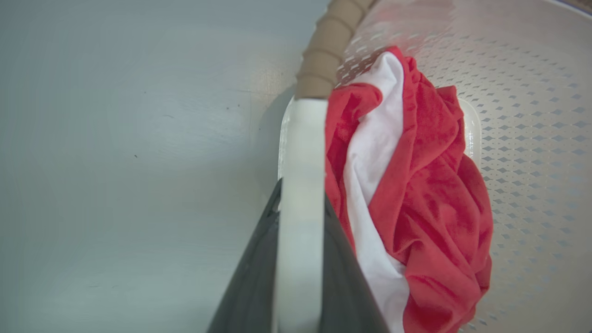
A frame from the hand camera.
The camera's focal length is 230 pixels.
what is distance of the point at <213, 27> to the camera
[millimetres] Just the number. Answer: 187
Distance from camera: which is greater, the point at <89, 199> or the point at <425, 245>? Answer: point at <89, 199>
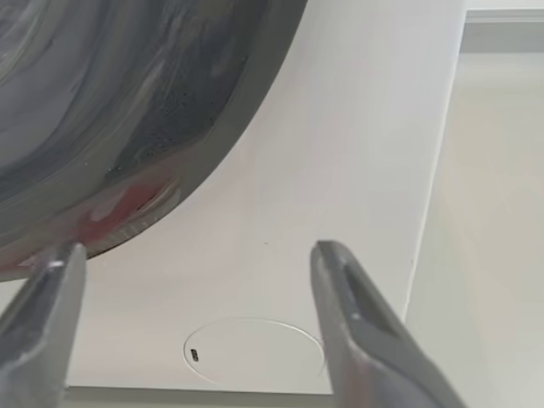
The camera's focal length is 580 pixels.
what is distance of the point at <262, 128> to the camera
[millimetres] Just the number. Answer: 324
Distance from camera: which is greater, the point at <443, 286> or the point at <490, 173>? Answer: point at <490, 173>
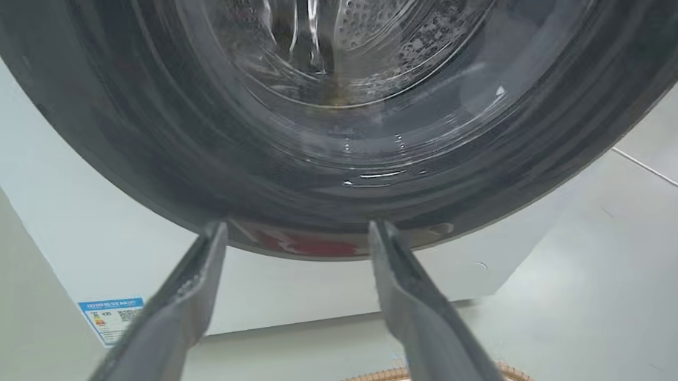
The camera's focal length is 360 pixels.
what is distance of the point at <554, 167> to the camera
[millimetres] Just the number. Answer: 379
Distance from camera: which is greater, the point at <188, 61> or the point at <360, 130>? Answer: point at <360, 130>
